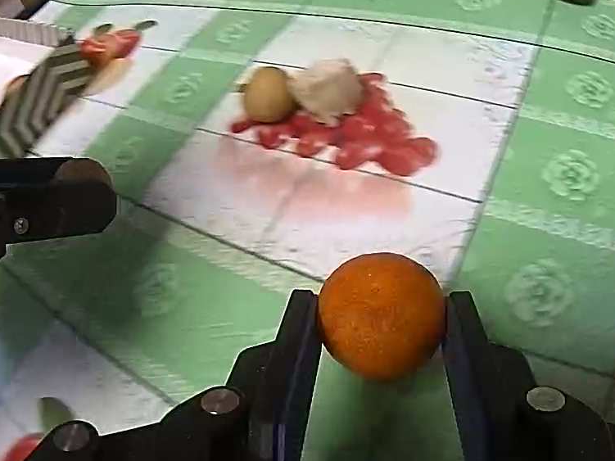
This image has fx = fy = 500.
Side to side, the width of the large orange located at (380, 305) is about 2.8 cm.
